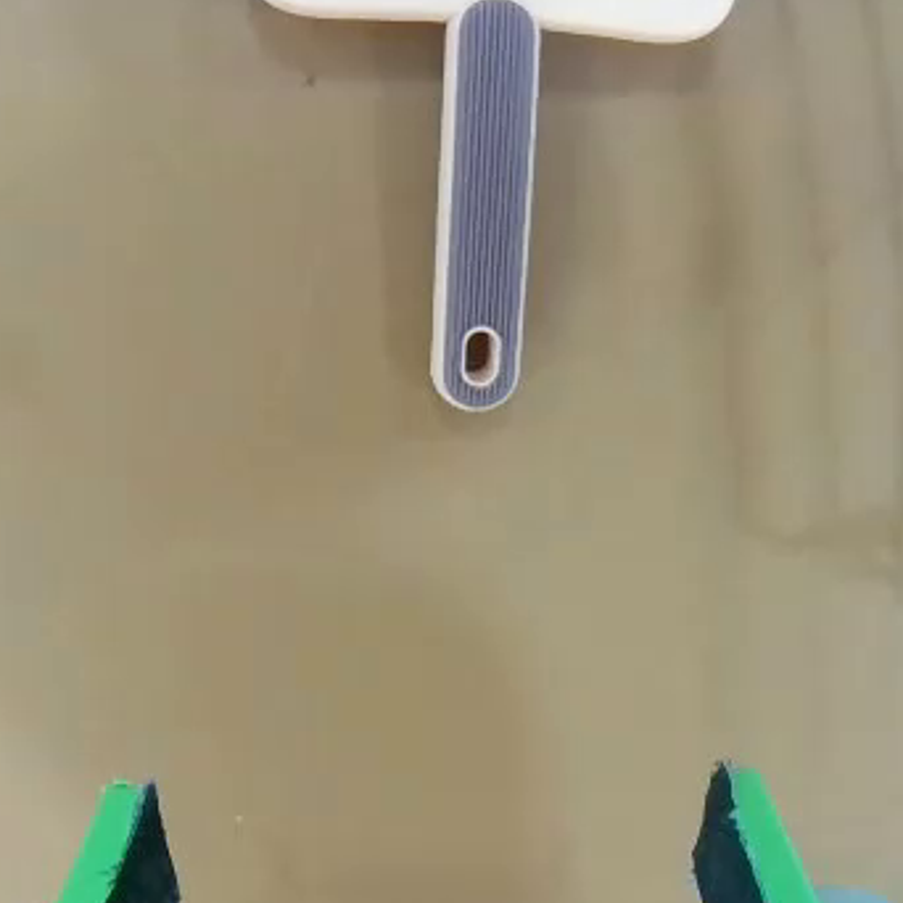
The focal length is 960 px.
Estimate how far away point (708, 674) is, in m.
0.313
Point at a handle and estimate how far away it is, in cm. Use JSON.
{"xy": [489, 117], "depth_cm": 23.6}
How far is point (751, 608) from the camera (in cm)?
30.7
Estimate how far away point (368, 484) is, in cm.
28.7
